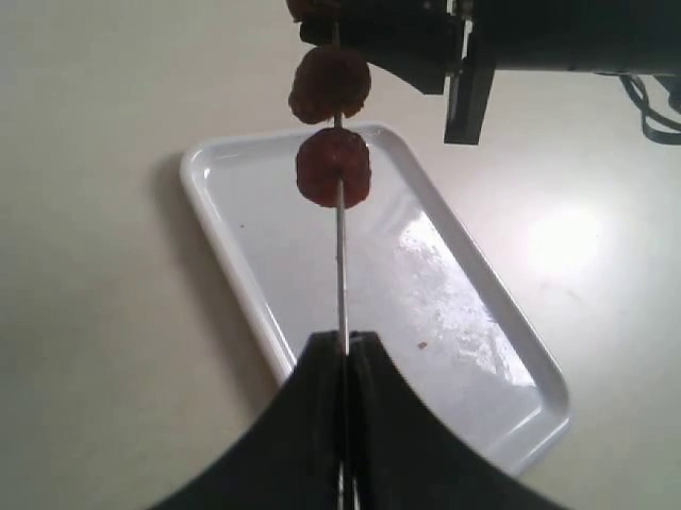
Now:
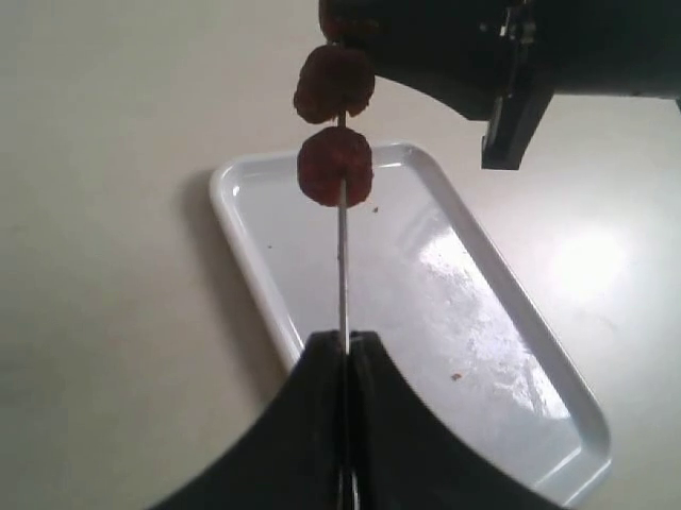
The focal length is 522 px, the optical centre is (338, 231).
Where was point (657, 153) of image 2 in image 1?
[622, 129]
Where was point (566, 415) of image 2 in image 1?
[528, 379]
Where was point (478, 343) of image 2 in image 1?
[444, 314]
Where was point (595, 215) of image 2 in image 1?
[560, 190]
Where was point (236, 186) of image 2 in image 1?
[207, 168]
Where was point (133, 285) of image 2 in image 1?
[108, 266]
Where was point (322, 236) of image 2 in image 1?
[294, 216]
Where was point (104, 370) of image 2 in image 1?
[83, 347]
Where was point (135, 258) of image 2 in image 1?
[109, 241]
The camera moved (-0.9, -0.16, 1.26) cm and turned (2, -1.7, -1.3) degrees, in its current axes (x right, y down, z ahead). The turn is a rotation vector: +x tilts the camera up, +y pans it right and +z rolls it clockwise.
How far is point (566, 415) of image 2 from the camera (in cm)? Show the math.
Same point in image 1: (528, 379)
Lens distortion: small
Corrected for the turn = (528, 379) rotated by (-2, 1.7, 1.3) degrees = (544, 405)
Parallax in x = 544 - 566 = -22 px
Pixels from centre = 544 - 338 = 206 px
Depth = (focal length * move right - pixels from centre * move ahead) / parallax = (522 * (-0.9) - 206 * 1.26) / (-22) = (-469.8 - 259.56) / (-22) = -729.36 / (-22) = 33.2 cm
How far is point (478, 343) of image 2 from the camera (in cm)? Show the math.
Same point in image 1: (444, 314)
Lens distortion: small
Corrected for the turn = (444, 314) rotated by (-2, 1.7, 1.3) degrees = (459, 336)
Parallax in x = 459 - 478 = -19 px
Pixels from centre = 459 - 338 = 121 px
Depth = (focal length * move right - pixels from centre * move ahead) / parallax = (522 * (-0.9) - 121 * 1.26) / (-19) = (-469.8 - 152.46) / (-19) = -622.26 / (-19) = 32.8 cm
